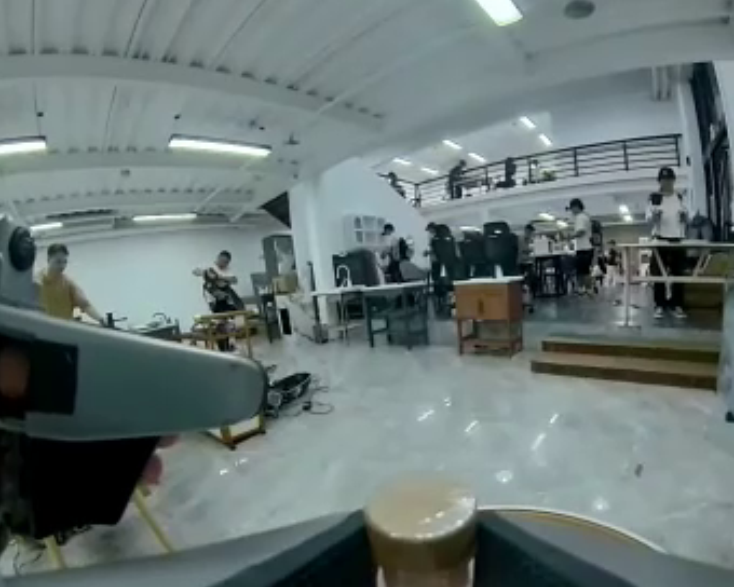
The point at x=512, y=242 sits 3.39 metres from the camera.
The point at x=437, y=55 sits 2.59 metres from the camera.
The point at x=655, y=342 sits 1.88 metres from the camera.
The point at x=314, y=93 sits 3.15 metres from the camera.
